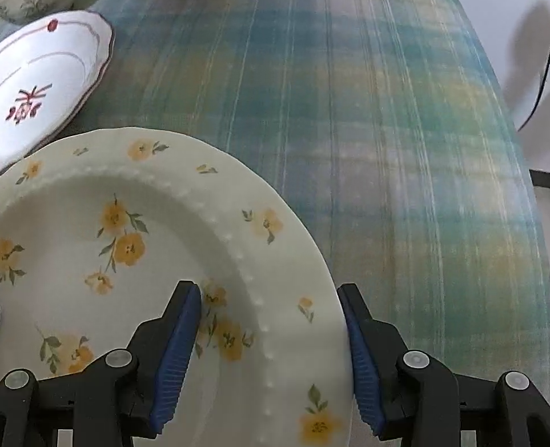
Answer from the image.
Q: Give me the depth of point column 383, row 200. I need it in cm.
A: about 18.9cm
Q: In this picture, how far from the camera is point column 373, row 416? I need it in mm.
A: about 73mm
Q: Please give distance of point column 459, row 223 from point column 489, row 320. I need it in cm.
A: about 5.8cm
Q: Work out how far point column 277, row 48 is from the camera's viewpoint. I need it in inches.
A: about 9.4in
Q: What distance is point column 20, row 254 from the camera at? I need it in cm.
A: about 13.9cm
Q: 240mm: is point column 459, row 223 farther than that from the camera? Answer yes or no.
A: no
